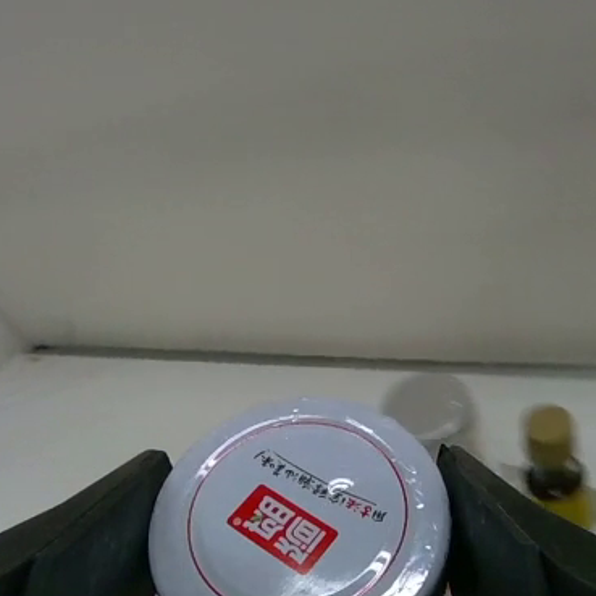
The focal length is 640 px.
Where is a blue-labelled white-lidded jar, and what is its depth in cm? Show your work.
Pixel: (301, 528)
Edges: (155, 580), (443, 580)
Apparent size = 443 - 155 = 288 px
Real size ≈ 5.1 cm
Distance from the camera = focal length * real size / apparent size = 640 * 5.1 / 288 = 11.3 cm
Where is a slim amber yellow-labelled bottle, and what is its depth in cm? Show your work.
Pixel: (556, 475)
Edges: (525, 474), (581, 463)
Apparent size = sqrt((581 - 525)^2 + (474 - 463)^2) = 57 px
Real size ≈ 3.2 cm
Distance from the camera = focal length * real size / apparent size = 640 * 3.2 / 57 = 35.9 cm
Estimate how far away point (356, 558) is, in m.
0.11
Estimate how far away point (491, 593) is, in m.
0.10
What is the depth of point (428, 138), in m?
0.50
